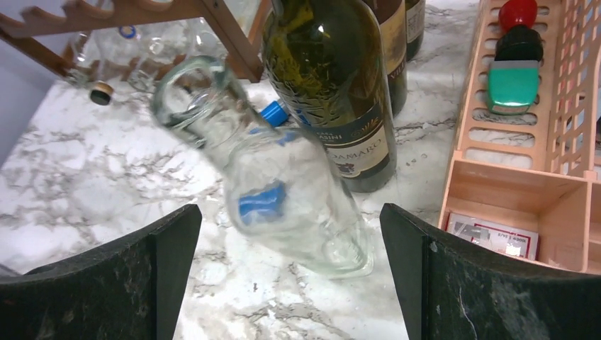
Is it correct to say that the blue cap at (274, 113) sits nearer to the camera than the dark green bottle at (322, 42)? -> no
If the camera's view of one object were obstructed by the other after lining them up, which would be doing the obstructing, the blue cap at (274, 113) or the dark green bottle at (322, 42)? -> the dark green bottle
